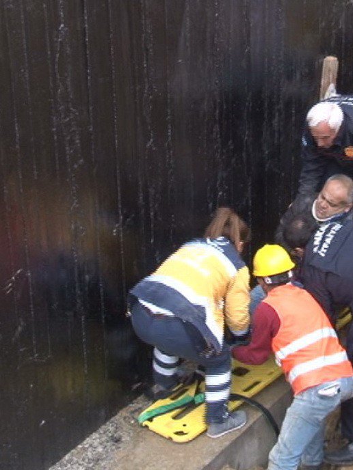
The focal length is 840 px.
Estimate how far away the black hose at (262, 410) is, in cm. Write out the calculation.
Edge pixels: (231, 393), (280, 432)
Real span ≈ 34.7 cm
Span in the image = √((280 − 231)² + (432 − 393)²) = 63 px
Depth = focal length × real span ÷ span in the image = 840 × 34.7 ÷ 63 = 462.7 cm
